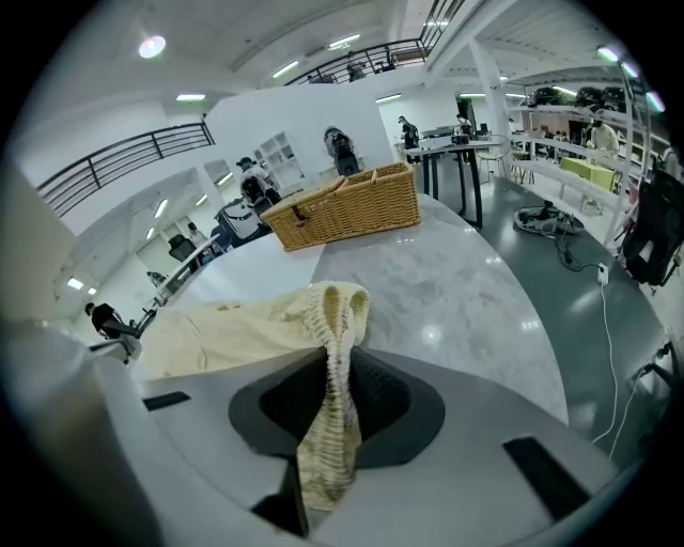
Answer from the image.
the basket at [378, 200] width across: 10.8 centimeters
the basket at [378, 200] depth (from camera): 25.0 centimeters
